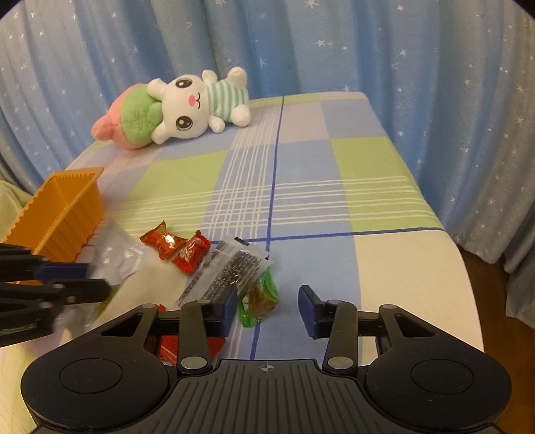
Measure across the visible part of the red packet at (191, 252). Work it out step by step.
Actual span: about 3.7 cm
Opposite edges: (180, 269), (203, 236)
Apparent span = sqrt((203 - 180)^2 + (269 - 236)^2) = 40 px
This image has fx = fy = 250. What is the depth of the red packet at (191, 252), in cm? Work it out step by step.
Depth = focal length * actual span / apparent span = 250 * 3.7 / 40 = 23.1 cm
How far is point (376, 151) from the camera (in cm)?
28.5
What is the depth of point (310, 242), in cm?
21.2
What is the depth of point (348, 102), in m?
0.408
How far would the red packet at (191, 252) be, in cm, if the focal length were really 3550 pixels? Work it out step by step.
Depth = focal length * actual span / apparent span = 3550 * 3.7 / 40 = 328.4 cm
